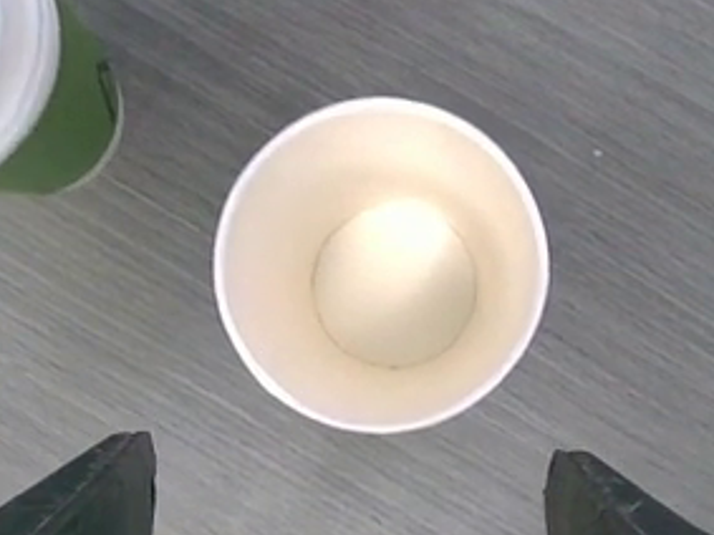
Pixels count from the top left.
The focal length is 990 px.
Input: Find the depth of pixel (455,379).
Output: 29.7cm.
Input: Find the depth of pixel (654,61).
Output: 36.9cm.
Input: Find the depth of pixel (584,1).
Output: 37.3cm.
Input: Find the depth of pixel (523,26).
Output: 37.4cm.
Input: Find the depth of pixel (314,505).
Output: 36.8cm.
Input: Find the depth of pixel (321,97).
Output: 37.8cm.
